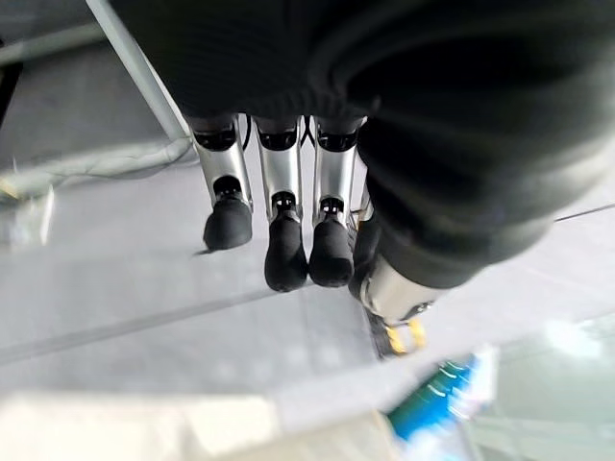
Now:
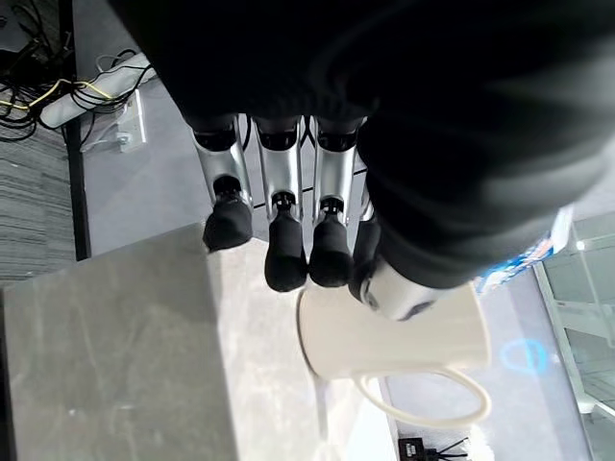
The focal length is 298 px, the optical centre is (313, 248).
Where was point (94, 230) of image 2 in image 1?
out of view
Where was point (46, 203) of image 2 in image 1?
out of view
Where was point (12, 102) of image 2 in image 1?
out of view
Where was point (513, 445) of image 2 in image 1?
out of view
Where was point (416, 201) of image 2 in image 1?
on the gripper
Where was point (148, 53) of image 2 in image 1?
on the gripper
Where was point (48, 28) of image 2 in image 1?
out of view
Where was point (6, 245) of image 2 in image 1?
out of view
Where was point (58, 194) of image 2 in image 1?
out of view
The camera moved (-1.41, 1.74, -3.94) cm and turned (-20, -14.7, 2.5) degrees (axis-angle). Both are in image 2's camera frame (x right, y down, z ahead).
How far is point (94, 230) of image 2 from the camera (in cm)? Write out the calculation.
In image 1: out of view, so can't triangulate
Estimated depth ≈ 77.7 cm
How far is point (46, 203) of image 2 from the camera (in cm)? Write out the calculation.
In image 1: out of view, so can't triangulate
Estimated depth ≈ 74.7 cm
